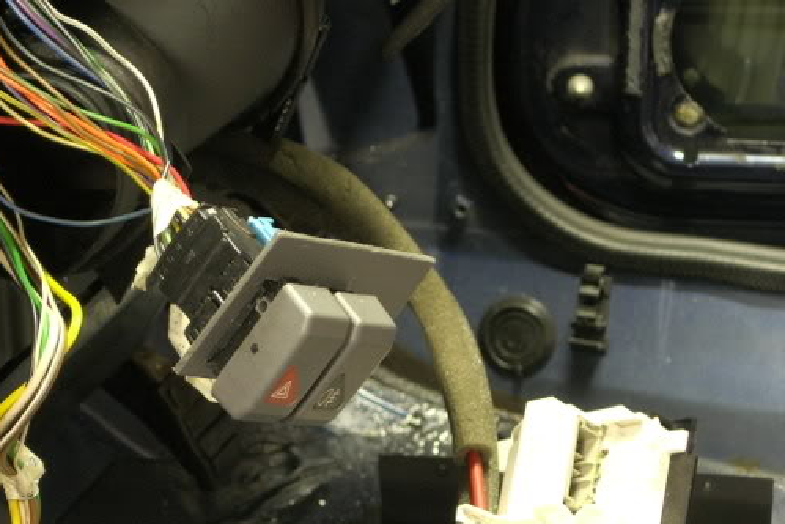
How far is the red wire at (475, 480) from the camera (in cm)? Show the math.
Edge pixels: (473, 451), (479, 508)
Actual span ≈ 1.7 cm
Span in pixels = sqrt((479 - 473)^2 + (508 - 451)^2) = 57 px
Focal length ≈ 3280 px
Distance from the camera = focal length * actual span / span in pixels = 3280 * 1.7 / 57 = 97.8 cm
